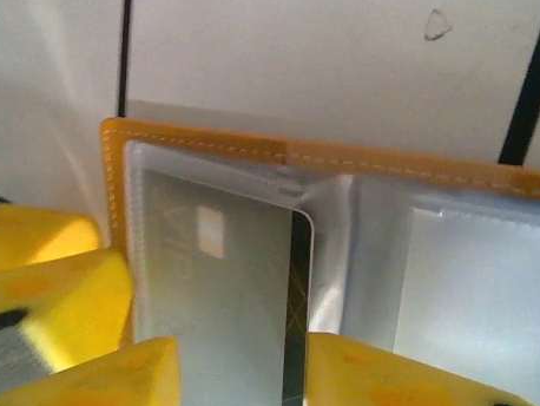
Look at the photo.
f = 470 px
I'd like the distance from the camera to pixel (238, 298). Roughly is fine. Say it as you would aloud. One hundred twelve millimetres
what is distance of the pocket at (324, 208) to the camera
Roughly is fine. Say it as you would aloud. Ninety-six millimetres
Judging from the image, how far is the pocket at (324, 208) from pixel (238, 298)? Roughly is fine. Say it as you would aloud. Thirty-three millimetres
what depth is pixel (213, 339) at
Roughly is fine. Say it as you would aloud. One hundred twenty millimetres
